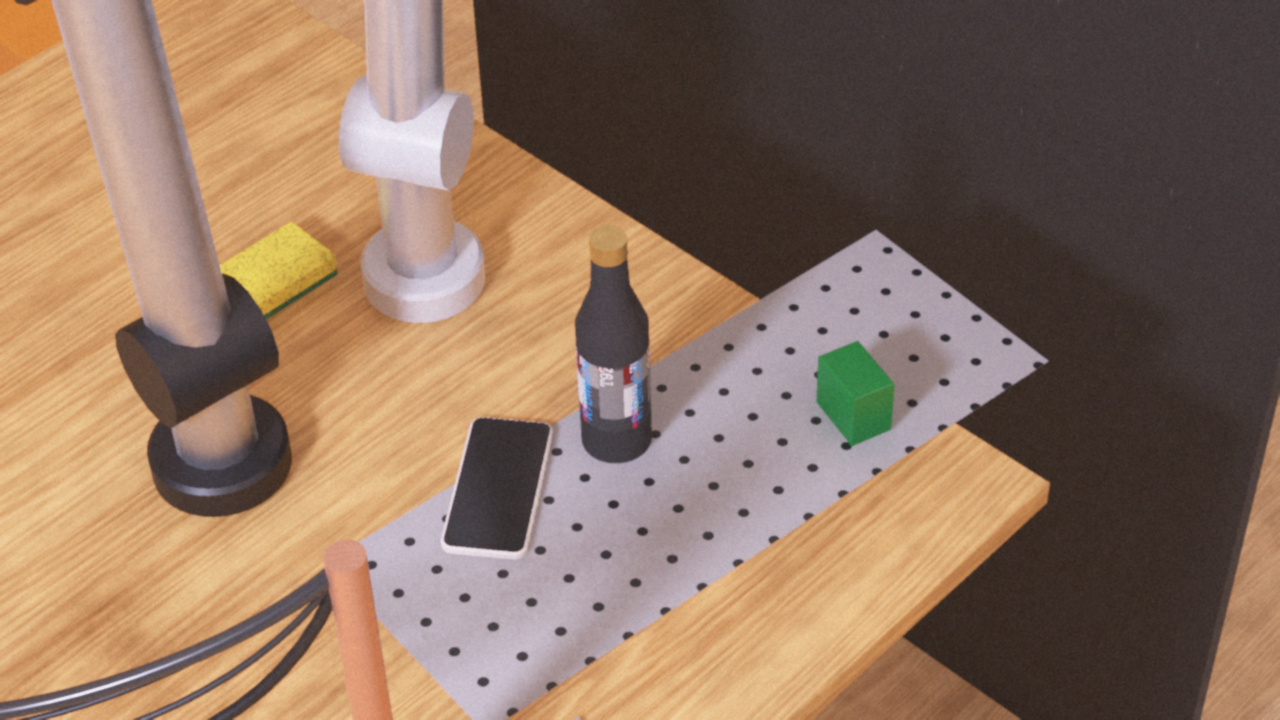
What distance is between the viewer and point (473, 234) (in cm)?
219.9

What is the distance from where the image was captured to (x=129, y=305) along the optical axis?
2193mm

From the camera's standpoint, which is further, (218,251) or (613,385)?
(218,251)

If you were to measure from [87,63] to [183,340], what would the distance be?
0.262 m

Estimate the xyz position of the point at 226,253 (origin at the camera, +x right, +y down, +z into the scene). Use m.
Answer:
(-0.379, -0.098, 2.237)

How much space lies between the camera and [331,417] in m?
2.092

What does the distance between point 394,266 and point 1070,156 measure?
26.06 inches

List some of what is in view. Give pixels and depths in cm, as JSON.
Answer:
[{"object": "sponge", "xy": [282, 268], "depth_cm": 218.4}, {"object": "phone", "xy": [497, 488], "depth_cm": 202.0}]

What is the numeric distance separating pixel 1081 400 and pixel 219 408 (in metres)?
0.975

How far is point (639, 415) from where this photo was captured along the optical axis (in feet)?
6.616

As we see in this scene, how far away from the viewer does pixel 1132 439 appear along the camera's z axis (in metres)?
2.502

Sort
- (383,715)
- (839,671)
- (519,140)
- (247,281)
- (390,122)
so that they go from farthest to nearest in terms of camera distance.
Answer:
(519,140)
(247,281)
(390,122)
(839,671)
(383,715)

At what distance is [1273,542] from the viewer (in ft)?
10.261

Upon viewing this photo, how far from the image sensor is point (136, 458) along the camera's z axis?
2064mm

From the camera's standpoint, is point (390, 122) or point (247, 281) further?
point (247, 281)

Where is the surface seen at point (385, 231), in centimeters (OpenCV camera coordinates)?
(-22.3, -11.2, 213.6)

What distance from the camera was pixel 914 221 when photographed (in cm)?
256.1

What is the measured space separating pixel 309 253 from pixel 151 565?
353 millimetres
